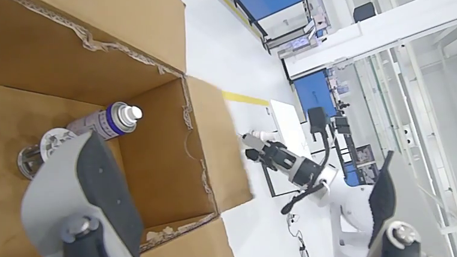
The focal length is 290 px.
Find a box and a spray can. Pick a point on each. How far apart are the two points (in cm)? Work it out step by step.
Box: pixel (47, 22), depth ≈ 25.4 cm
Spray can: pixel (119, 119), depth ≈ 37.0 cm
Difference in the image plane ≈ 8.2 cm
Depth difference = 37.0 − 25.4 = 11.6 cm
Total distance = √(difference in the image plane² + depth difference²) = √(8.2² + 11.6²) = 14.2 cm
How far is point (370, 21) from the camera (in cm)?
529.8
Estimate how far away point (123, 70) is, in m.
0.38
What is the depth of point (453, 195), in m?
6.42
